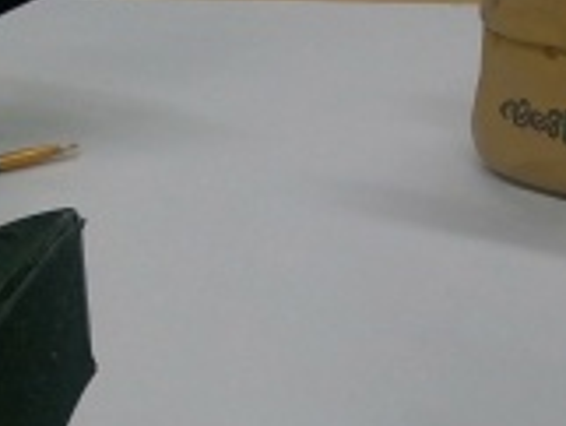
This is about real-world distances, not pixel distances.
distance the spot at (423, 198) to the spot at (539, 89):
2.5 inches
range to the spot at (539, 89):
10.1 inches
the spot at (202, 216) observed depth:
12.7 inches
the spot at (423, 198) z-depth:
11.7 inches
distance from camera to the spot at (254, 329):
10.0 inches
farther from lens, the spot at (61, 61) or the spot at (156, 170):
the spot at (61, 61)
